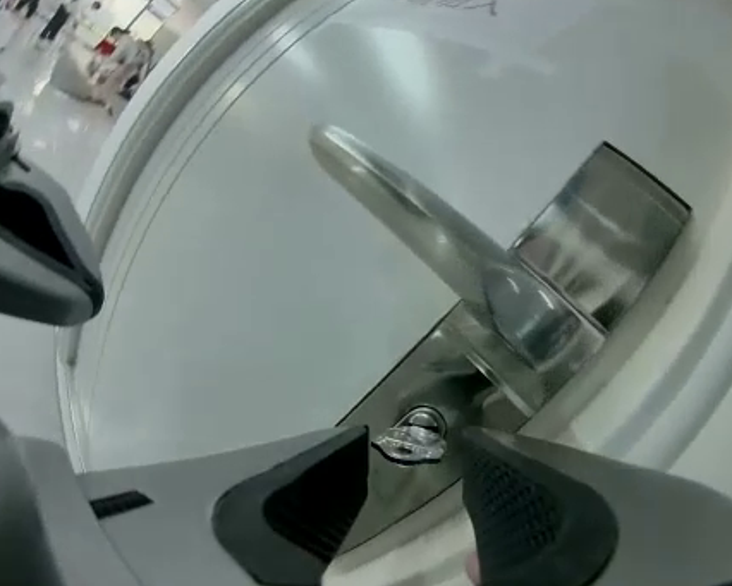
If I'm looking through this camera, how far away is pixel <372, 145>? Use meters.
0.185 meters
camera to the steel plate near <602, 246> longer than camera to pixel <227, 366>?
No
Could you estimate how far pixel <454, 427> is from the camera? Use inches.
4.4 inches
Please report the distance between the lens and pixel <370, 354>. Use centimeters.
15.1 centimeters
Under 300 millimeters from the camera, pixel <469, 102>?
Yes
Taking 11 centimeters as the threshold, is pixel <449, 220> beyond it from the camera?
No
